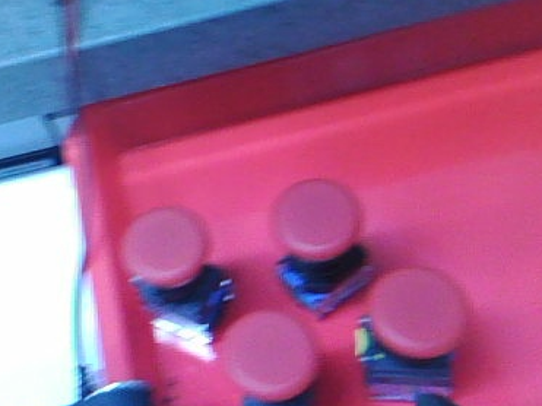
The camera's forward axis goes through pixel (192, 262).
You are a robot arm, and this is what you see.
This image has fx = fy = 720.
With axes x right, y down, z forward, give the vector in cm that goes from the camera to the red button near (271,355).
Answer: 3.0, 3.6, 27.7
